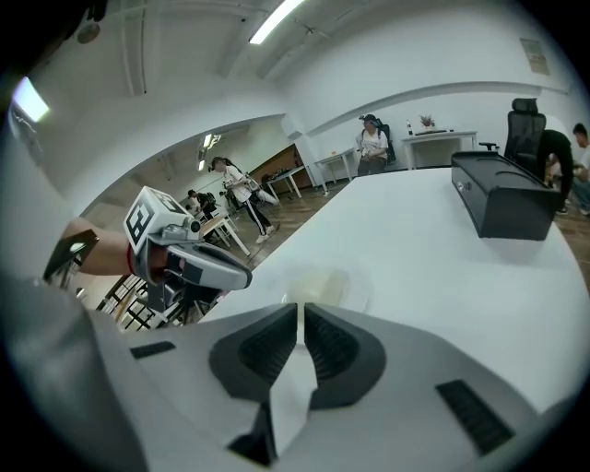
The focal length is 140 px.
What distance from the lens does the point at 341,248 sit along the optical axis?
0.27 metres

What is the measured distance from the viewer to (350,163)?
2.99m

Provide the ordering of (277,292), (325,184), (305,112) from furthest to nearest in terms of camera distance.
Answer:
1. (325,184)
2. (305,112)
3. (277,292)

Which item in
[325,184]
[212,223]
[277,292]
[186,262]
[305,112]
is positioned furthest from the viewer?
[325,184]

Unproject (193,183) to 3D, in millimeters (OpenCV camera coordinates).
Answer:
(-3771, -1867, 4092)

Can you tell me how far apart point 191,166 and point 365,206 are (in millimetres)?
5963

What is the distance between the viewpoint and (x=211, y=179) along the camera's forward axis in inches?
175.38

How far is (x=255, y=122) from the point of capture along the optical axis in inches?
104.60

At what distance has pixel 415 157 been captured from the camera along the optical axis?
1902 mm

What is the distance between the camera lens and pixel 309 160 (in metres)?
3.68

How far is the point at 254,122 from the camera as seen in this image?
104.04 inches

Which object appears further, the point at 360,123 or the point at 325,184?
the point at 325,184

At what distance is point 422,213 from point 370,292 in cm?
21.8

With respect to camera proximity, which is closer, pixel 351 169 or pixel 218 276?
pixel 218 276

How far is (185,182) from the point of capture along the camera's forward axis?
3.92m

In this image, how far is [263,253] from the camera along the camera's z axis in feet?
6.94

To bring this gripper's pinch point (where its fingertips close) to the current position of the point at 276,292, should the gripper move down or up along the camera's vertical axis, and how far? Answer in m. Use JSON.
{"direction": "down", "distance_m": 0.050}

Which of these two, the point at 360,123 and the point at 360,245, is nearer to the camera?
the point at 360,245

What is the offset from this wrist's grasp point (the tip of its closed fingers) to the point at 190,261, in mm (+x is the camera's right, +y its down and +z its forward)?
(-111, -26, 22)

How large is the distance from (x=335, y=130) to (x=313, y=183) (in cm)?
166.9

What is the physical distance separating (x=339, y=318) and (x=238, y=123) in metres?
3.61

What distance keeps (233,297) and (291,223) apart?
2.37 meters

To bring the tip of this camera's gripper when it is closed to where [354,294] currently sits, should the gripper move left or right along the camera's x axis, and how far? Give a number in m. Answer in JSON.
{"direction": "right", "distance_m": 0.083}

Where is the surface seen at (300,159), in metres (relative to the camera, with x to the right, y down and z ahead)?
(0.060, -2.324, 3.870)

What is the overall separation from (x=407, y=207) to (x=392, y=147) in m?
2.84

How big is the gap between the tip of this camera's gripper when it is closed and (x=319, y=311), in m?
0.03

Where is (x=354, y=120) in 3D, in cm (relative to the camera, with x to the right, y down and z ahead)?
(117.8, -246.7, 233.8)
